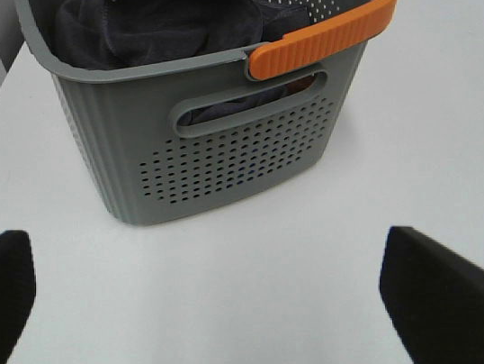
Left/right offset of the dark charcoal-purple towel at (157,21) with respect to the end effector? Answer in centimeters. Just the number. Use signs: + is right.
-4

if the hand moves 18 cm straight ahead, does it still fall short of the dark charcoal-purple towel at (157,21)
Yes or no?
Yes.

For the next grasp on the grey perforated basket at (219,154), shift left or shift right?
right

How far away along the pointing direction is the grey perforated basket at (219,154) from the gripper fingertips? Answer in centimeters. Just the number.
22

